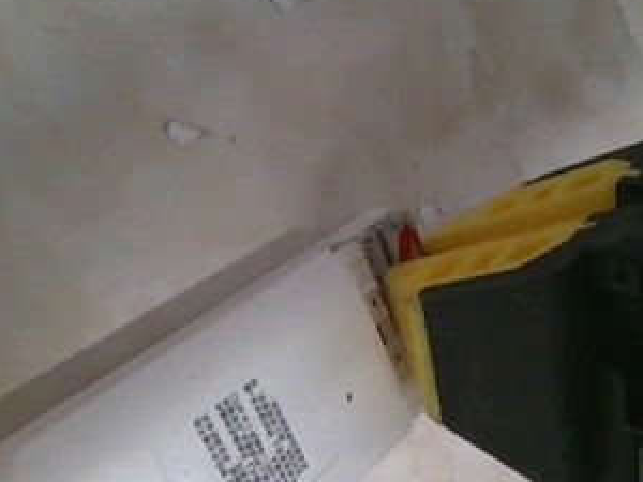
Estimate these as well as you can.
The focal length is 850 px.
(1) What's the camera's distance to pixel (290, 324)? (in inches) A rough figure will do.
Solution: 8 inches
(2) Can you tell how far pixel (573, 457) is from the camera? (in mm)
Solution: 175 millimetres
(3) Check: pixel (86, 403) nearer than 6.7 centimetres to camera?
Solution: nope
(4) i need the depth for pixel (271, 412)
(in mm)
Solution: 184 millimetres
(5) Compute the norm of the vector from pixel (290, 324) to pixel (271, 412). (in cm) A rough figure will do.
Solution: 2 centimetres
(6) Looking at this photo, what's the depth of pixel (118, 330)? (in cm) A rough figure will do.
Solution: 18 centimetres
